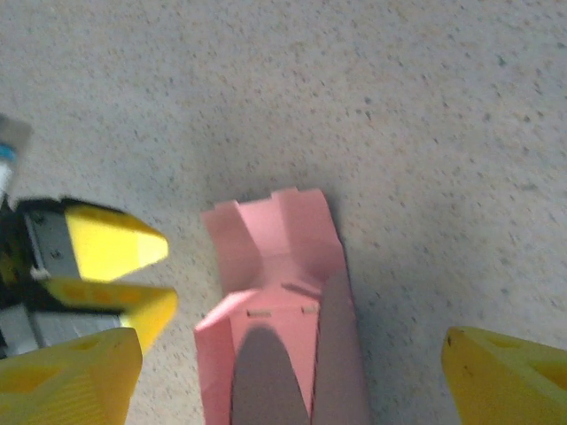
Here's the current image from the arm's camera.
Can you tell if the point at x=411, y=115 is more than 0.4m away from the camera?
no
